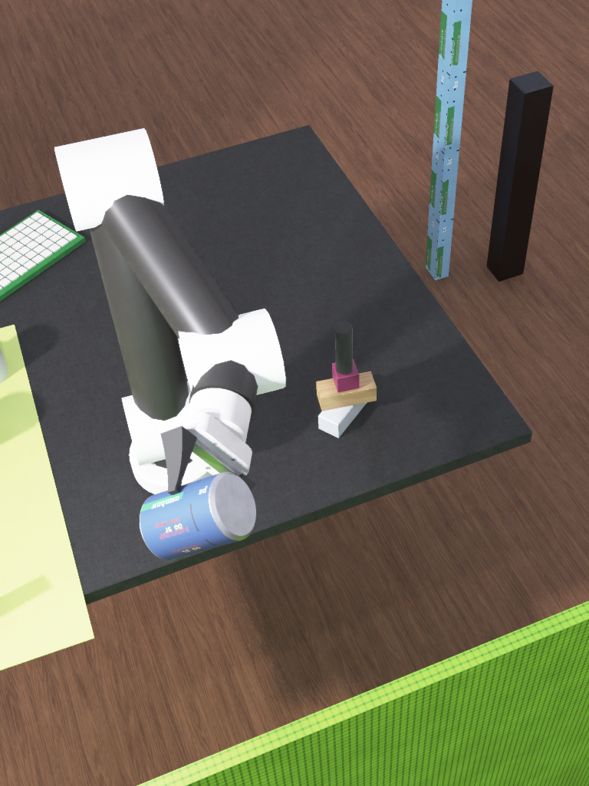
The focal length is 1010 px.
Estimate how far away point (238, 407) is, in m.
1.15
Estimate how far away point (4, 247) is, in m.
1.82
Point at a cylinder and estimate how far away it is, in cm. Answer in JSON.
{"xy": [343, 348], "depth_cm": 143.0}
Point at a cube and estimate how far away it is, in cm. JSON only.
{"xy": [346, 379], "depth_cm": 147.5}
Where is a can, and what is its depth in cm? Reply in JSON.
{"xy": [198, 516], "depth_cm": 104.6}
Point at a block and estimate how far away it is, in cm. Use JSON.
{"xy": [347, 397], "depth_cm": 150.0}
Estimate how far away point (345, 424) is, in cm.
151.7
